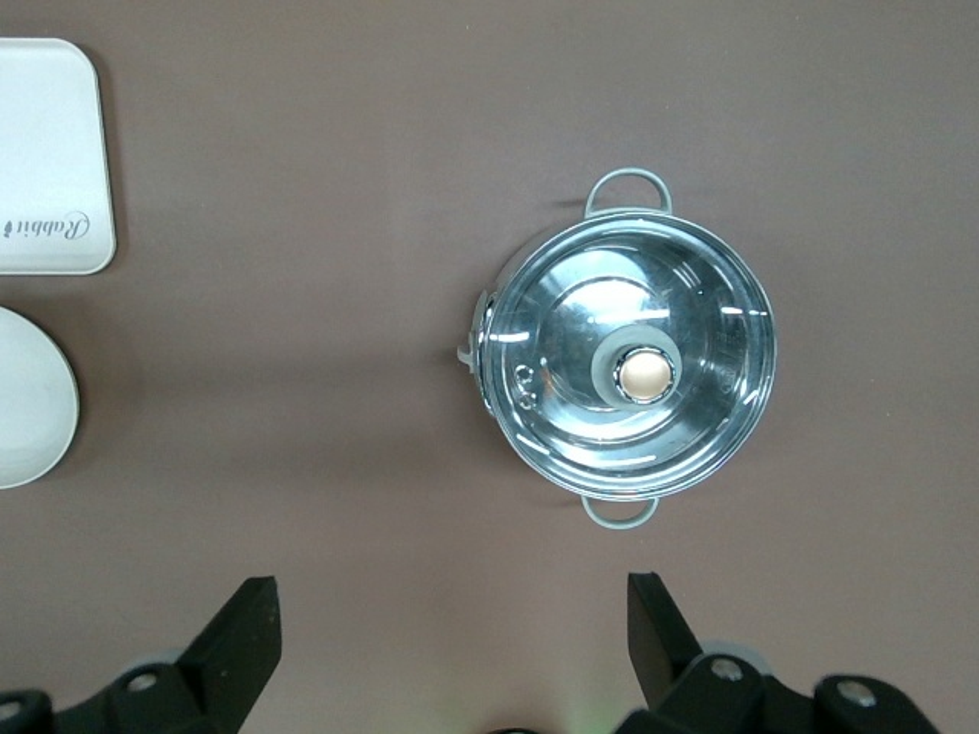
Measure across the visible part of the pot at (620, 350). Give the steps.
Physical size ≈ 24.3 cm
Edge pixels: (521, 457), (730, 248)
Size in the image = √((730 − 521)² + (457 − 248)²) = 296 px
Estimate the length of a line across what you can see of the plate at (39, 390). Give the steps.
Physical size ≈ 15.6 cm
Edge pixels: (39, 331), (39, 477)
Size in the image = 477 − 331 = 146 px
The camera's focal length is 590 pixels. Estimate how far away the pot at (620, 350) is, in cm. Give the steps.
Depth = focal length × physical size / size in the image = 590 × 24.3 / 296 = 48.4 cm
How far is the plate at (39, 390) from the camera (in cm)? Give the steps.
Depth = focal length × physical size / size in the image = 590 × 15.6 / 146 = 63.0 cm
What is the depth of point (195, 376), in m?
0.623
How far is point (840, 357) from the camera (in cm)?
61.7
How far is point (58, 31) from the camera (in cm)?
56.3
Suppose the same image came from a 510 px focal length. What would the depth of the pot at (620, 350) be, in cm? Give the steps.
Depth = focal length × physical size / size in the image = 510 × 24.3 / 296 = 41.9 cm
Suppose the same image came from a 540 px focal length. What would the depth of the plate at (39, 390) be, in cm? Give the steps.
Depth = focal length × physical size / size in the image = 540 × 15.6 / 146 = 57.7 cm
